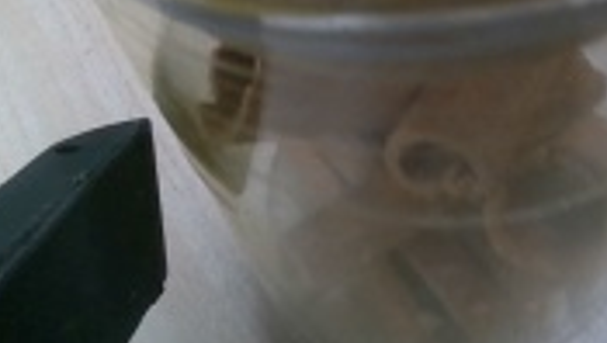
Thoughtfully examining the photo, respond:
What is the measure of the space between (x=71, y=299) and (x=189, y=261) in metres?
0.051

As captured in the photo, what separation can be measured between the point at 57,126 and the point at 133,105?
0.014 m

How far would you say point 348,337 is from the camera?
10.8 cm

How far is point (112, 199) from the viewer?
0.084 m

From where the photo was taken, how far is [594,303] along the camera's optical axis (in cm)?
10.6

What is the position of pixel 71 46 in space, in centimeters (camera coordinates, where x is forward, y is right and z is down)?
(15.6, -4.5, -2.5)

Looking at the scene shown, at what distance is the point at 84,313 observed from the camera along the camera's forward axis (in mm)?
79

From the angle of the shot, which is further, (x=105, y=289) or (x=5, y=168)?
(x=5, y=168)

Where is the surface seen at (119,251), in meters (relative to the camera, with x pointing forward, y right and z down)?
(0.086, -0.019, 0.008)

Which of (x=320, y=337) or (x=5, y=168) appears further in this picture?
(x=5, y=168)

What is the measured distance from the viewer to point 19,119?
14.9 cm

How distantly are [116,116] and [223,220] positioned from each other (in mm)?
32

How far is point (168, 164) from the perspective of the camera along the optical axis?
0.137 meters

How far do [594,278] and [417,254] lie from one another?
0.030 metres

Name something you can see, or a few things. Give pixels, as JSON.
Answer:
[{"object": "jar", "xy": [442, 39]}]

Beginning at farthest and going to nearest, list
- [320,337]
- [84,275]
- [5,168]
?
[5,168]
[320,337]
[84,275]

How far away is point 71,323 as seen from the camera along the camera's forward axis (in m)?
0.077

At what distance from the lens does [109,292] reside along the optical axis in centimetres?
8.4
